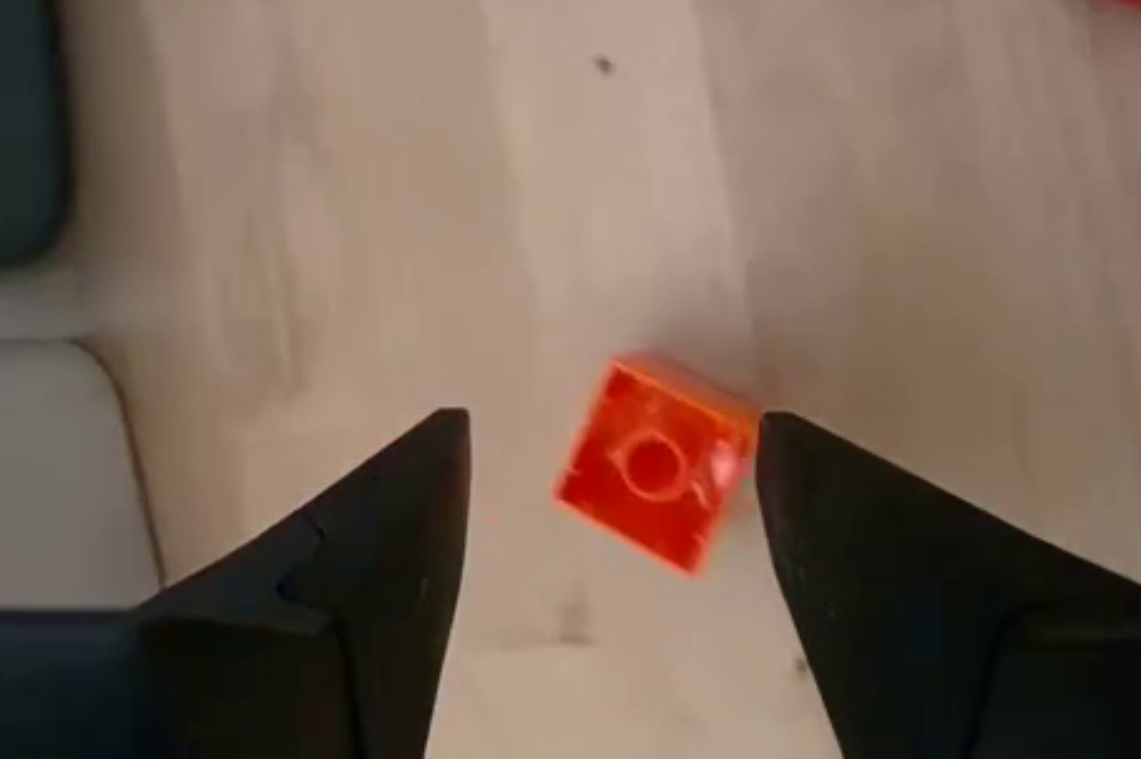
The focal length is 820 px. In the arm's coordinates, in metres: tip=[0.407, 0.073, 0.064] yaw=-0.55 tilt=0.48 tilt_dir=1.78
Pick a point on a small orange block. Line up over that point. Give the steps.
Small orange block: at (654, 461)
Going straight down, the gripper lands at: (686, 413)
Error right in the image ≈ -0.007 m
Error up in the image ≈ -0.010 m
Image right, in the arm's axes = (cos(yaw), sin(yaw)) = (cos(-0.55), sin(-0.55)) = (0.853, -0.523)
Image up, in the arm's axes = (-sin(yaw), cos(yaw)) = (0.523, 0.853)
Move = error right × image right + error up × image up = -0.007 × (0.853, -0.523) + (-0.010) × (0.523, 0.853) = (-0.011, -0.005) m
Target = tip + move = (0.407, 0.073) + (-0.011, -0.005) = (0.396, 0.068) m
Length of the move = √((-0.011)² + (-0.005)²) = 0.012 m
Already lined up (within 0.02 m)? 0.012 < 0.02, so yes
